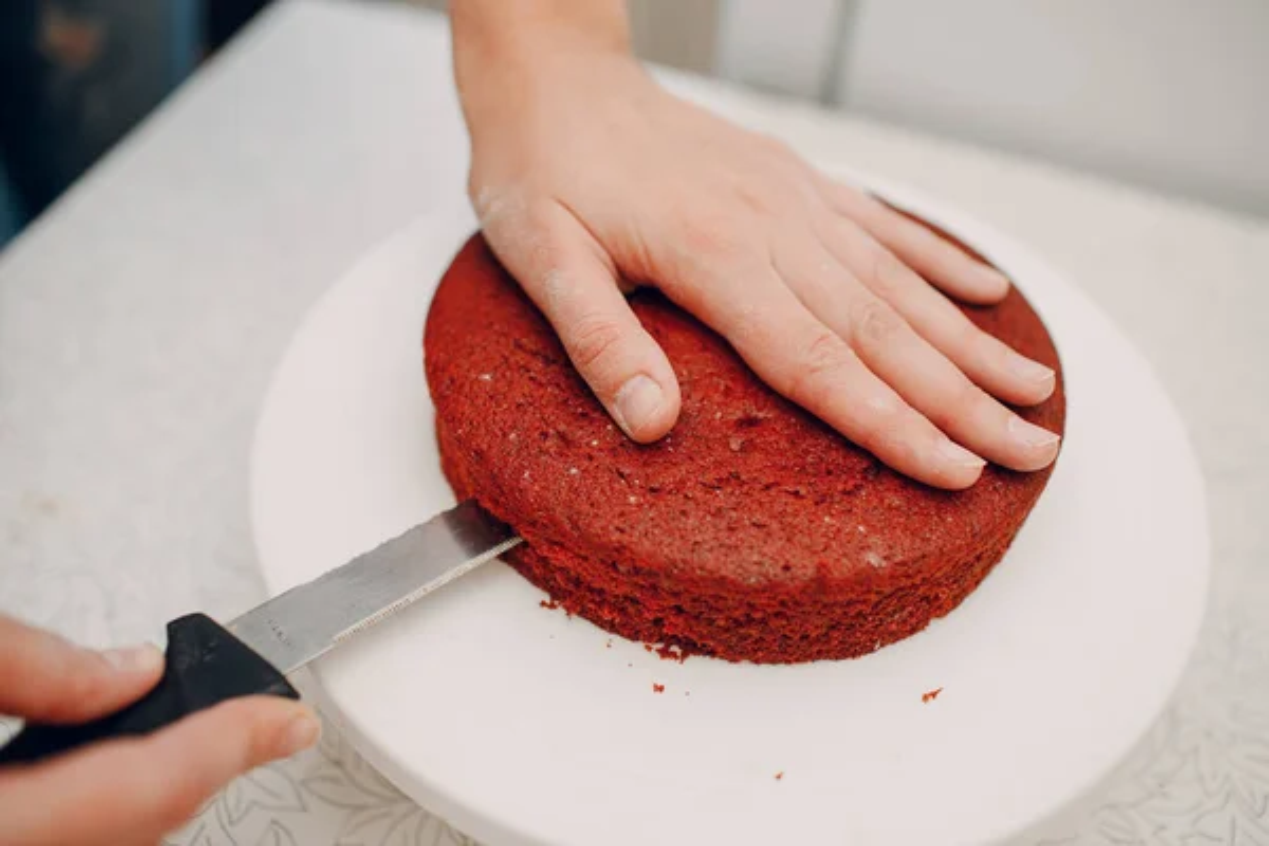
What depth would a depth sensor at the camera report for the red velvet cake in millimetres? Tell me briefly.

Looks like 409 millimeters.

